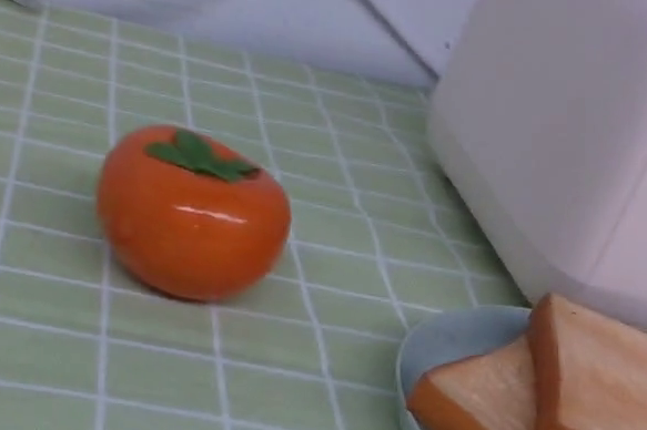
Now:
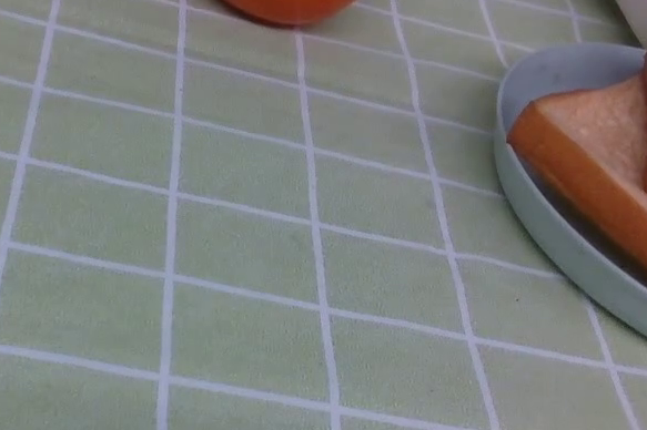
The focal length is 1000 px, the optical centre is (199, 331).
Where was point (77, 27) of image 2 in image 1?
[5, 315]
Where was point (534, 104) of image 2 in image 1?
[428, 375]
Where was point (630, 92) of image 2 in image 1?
[518, 353]
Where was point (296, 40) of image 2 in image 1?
[211, 313]
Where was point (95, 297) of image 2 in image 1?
out of view
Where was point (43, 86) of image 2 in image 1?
out of view
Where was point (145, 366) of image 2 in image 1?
out of view
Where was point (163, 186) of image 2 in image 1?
out of view
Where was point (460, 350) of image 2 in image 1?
out of view
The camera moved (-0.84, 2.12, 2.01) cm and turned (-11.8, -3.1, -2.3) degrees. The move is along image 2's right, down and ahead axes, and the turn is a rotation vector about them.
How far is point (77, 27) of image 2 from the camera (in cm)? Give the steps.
Match in image 1: (5, 315)
Lens distortion: small
With the camera's turn undone = (5, 315) rotated by (11.8, 3.1, 2.3) degrees = (62, 100)
Shift in y = 100 - 27 = 73 px
Pixels from centre = 100 - 331 = -231 px
Depth = (focal length · move down - pixels from centre · move ahead) / shift = (1000 · 2.12 - (-231) · 2.01) / 73 = (2120 - (-464.31)) / 73 = 2584.31 / 73 = 35.4 cm
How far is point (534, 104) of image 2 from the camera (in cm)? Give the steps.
Match in image 1: (428, 375)
Lens distortion: small
With the camera's turn undone = (428, 375) rotated by (11.8, 3.1, 2.3) degrees = (491, 177)
Shift in y = 177 - 104 = 73 px
Pixels from centre = 177 - 331 = -154 px
Depth = (focal length · move down - pixels from centre · move ahead) / shift = (1000 · 2.12 - (-154) · 2.01) / 73 = (2120 - (-309.54)) / 73 = 2429.54 / 73 = 33.3 cm
